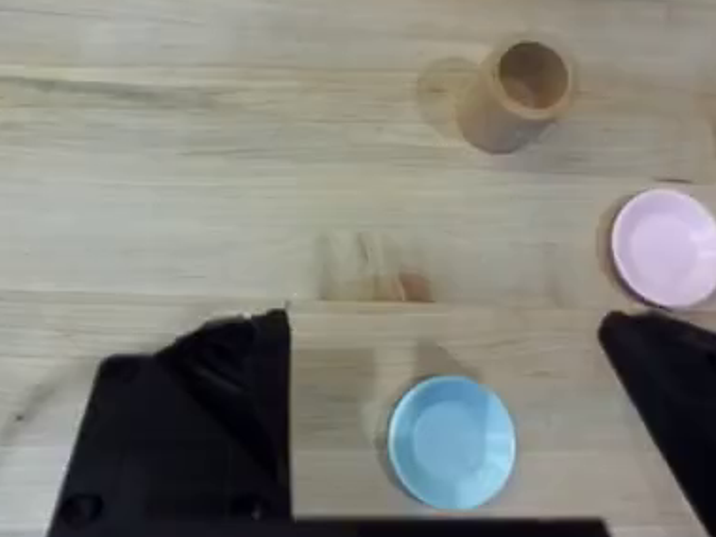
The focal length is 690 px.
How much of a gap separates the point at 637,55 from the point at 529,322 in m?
0.21

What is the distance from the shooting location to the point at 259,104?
1.478 ft

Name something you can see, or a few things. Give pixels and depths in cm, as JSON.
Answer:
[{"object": "pink plate", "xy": [667, 246], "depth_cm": 48.3}, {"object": "light-blue plate", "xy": [452, 441], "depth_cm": 43.0}, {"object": "tan container", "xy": [520, 95], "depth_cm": 45.8}]

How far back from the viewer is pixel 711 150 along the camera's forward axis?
20.07 inches

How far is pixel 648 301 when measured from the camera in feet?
1.54

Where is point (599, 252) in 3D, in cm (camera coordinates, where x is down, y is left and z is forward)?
(-1.1, -16.0, 47.8)

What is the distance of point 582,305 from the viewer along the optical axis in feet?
1.54

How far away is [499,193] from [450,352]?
113mm

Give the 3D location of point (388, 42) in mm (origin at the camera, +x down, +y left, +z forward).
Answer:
(-154, -20, 477)

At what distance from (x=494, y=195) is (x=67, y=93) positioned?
0.940 ft

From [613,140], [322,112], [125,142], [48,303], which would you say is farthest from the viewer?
[613,140]

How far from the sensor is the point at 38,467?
38.2cm

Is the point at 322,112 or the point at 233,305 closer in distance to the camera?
the point at 233,305

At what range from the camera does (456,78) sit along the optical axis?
0.48 m

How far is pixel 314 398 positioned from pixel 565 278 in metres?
0.18

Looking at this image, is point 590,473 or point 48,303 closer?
point 48,303

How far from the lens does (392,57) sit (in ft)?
1.56

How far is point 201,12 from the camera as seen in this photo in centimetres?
45.4
